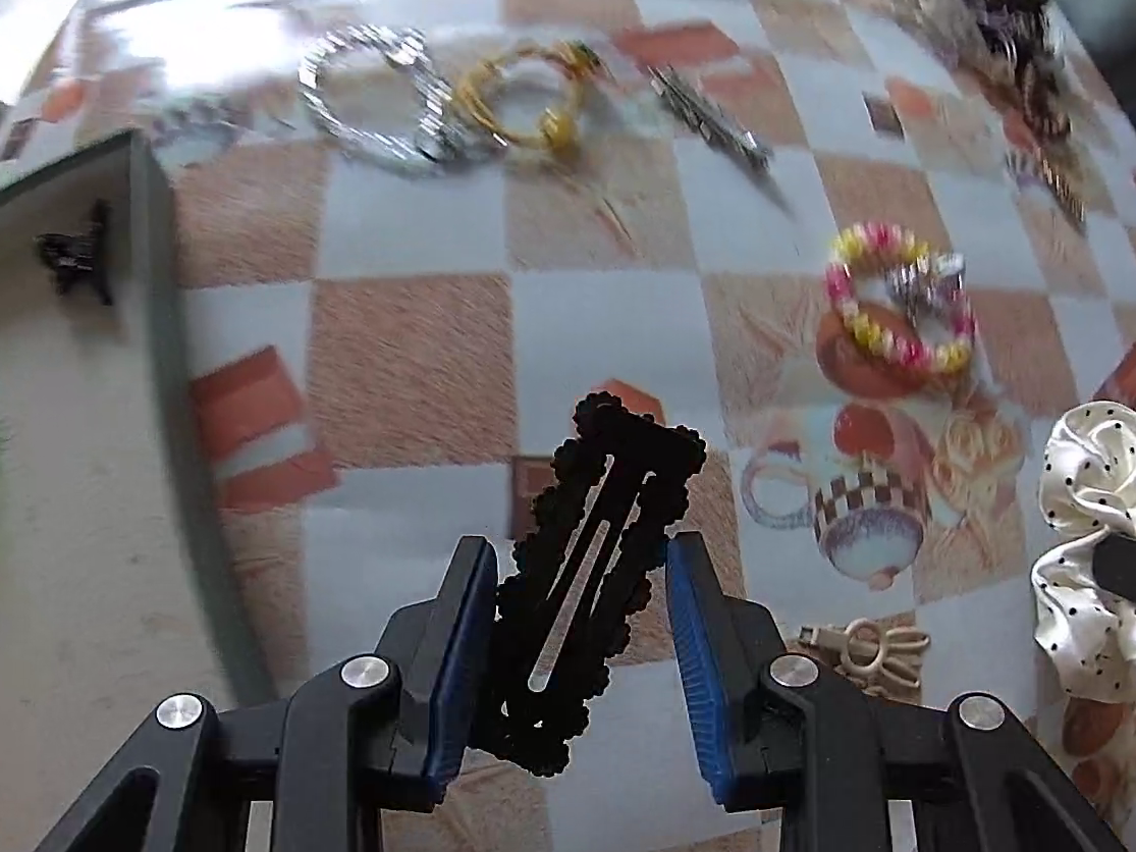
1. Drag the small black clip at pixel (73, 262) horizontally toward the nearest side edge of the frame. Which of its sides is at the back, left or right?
right
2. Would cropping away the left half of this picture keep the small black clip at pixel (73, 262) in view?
no
